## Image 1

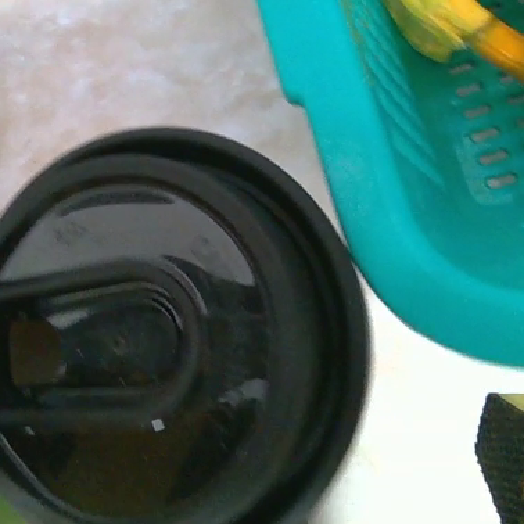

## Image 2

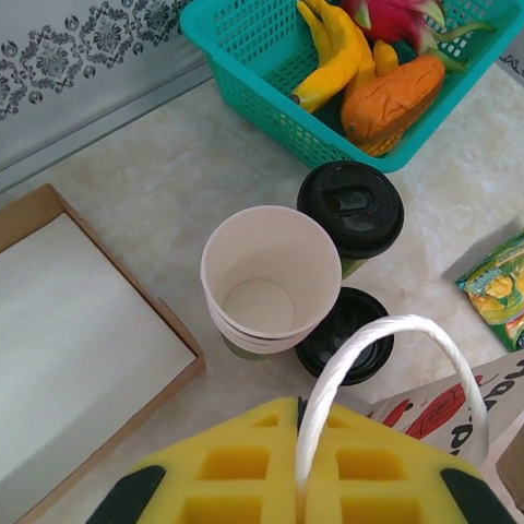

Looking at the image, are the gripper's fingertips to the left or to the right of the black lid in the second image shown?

left

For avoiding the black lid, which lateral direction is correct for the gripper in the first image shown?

right

